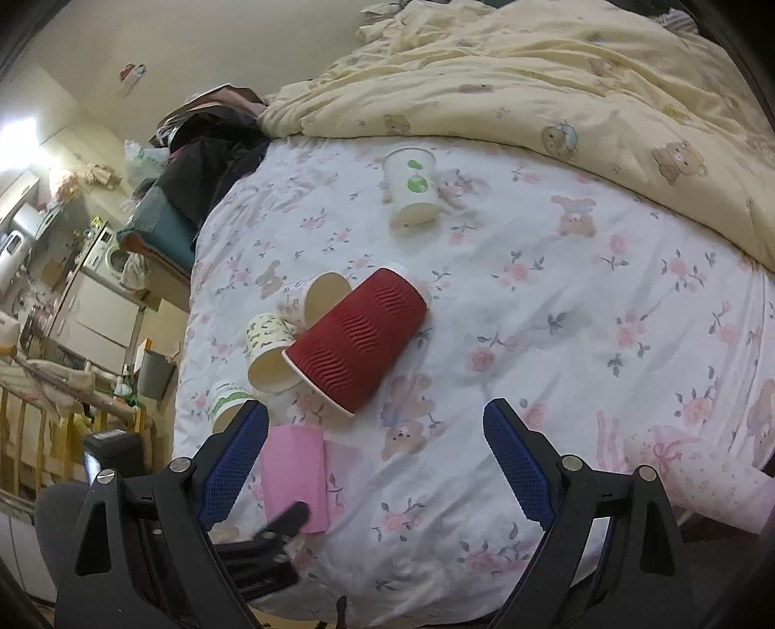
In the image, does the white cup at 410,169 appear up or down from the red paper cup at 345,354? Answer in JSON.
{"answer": "up"}

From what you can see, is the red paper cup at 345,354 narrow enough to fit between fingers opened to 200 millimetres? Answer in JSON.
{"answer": true}

